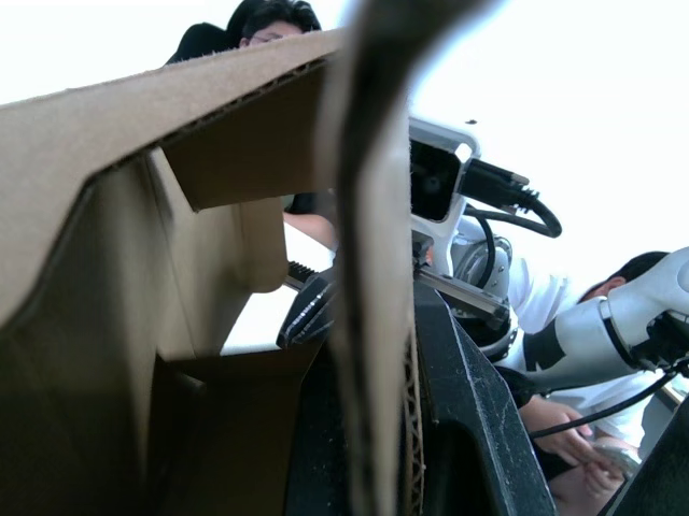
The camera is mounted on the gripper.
[request] From the surface at <445, 358>, how far is the surface at <430, 361> (m)?
[reply] 0.003m
[request] Find the depth of the surface at <445, 358>. Answer in m.
[reply] 0.066m
[request] Need depth of the surface at <440, 380> from the camera. Answer in m.
[reply] 0.063m
[request] Please report the distance between the lens and the surface at <646, 369>. Answer in m.
[reply] 0.301m
[request] camera to the surface at <430, 361> distance pls
Answer in m.
[reply] 0.065m
[request] what is distance of the surface at <455, 386> to the camera
Answer in m.
[reply] 0.062m
[request] The surface at <546, 349> and the surface at <461, 410>: which one is nearer to the camera?
[reply] The surface at <461, 410>
